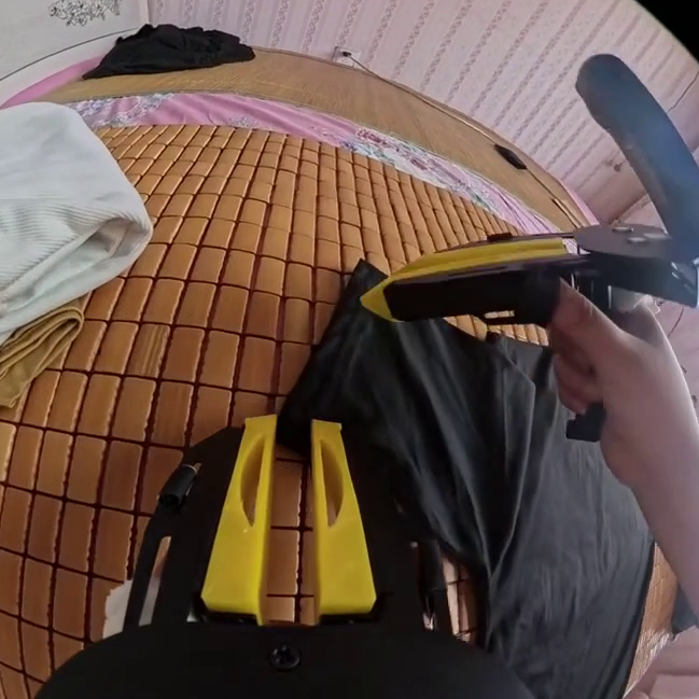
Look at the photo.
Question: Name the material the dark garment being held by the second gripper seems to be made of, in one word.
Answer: Fabric

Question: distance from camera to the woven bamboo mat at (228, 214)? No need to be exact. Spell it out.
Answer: twenty-eight centimetres

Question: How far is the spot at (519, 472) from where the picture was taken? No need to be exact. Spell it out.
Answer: twenty-five centimetres

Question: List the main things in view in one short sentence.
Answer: There are two black and yellow grippers, a hand, dark and white cloth items, a tan folded cloth, a tiled brown mat and a patterned pink wall.

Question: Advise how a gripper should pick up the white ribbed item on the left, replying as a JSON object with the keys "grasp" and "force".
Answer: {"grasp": "pinch a folded edge and lift slowly", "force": "gentle but firm enough that the fabric does not slip"}

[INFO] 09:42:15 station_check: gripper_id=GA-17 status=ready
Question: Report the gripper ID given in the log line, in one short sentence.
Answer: The gripper ID is GA-17.

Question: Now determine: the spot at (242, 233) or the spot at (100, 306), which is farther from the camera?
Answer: the spot at (242, 233)

